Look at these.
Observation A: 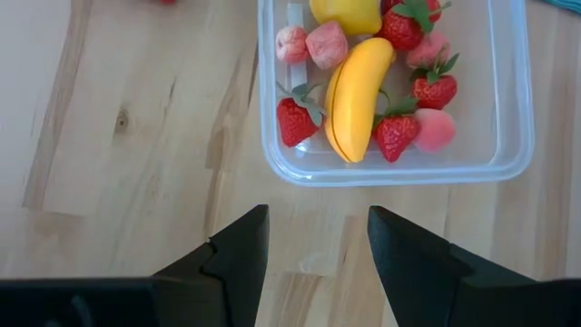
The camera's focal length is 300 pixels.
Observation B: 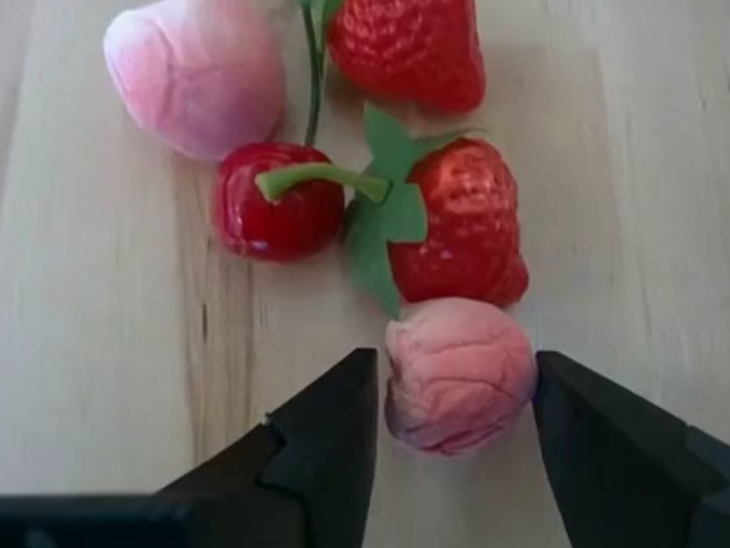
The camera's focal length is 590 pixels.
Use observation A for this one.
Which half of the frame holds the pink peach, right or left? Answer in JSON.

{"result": "right"}

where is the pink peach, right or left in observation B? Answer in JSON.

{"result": "left"}

